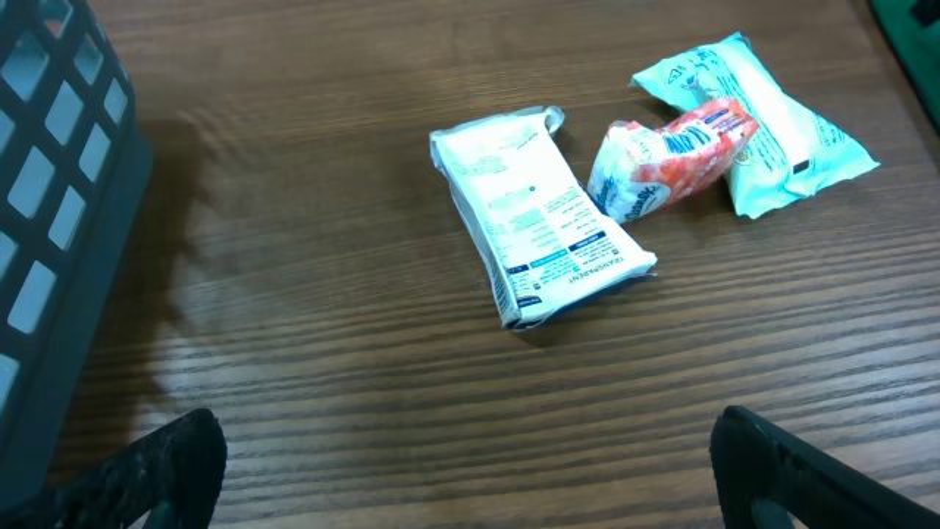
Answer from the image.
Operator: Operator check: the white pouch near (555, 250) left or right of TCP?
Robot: Relative to my fingers, the white pouch near (555, 250) is on my right.
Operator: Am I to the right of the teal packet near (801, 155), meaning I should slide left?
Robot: No
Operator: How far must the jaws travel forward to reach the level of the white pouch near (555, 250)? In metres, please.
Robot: For the fingertips to be even with the white pouch near (555, 250), the arm must advance 0.133 m.
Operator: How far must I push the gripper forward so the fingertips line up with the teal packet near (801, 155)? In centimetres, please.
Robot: Depth-wise, along the approach, the teal packet near (801, 155) lies in front of the fingers by 17.4 cm.
